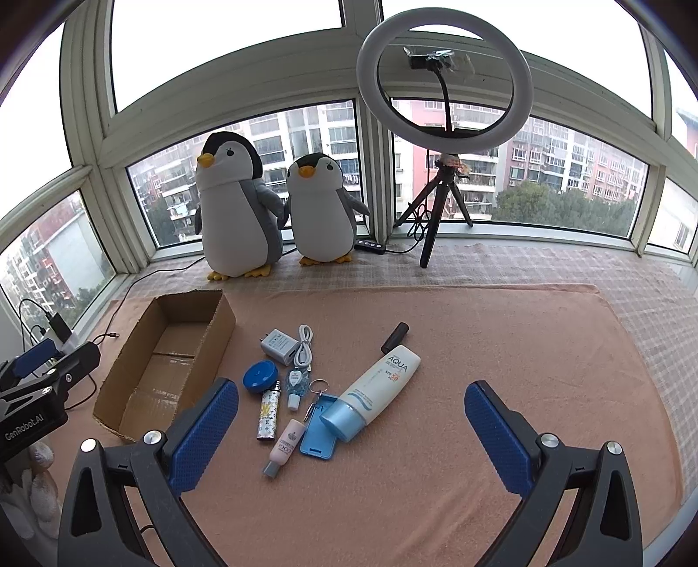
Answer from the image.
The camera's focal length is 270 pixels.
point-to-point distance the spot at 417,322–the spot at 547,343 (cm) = 21
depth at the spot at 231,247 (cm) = 49
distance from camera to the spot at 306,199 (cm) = 46
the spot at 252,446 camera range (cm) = 27
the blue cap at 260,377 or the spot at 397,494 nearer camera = spot at 397,494
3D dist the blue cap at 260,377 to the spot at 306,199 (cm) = 31
